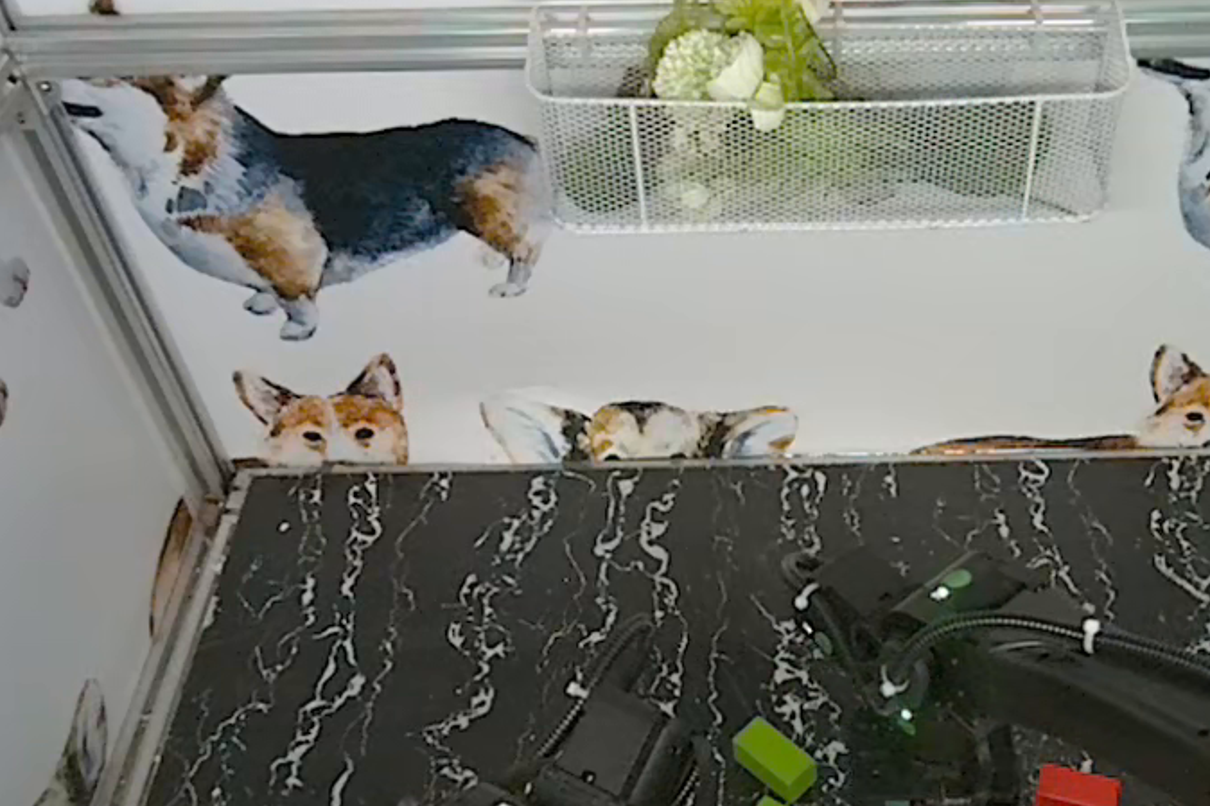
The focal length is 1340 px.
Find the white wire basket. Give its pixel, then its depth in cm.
(986, 117), 86.7 cm
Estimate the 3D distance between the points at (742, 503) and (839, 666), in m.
0.45
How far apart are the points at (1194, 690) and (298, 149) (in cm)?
80.3
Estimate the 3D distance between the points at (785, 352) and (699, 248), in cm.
13.4
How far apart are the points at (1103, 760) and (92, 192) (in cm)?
87.7
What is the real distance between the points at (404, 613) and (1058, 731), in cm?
67.3
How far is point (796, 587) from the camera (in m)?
0.79
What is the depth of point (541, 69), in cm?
93.9
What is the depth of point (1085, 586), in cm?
115.0
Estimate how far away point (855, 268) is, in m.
1.14
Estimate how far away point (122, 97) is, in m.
0.99
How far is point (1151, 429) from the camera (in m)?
1.27
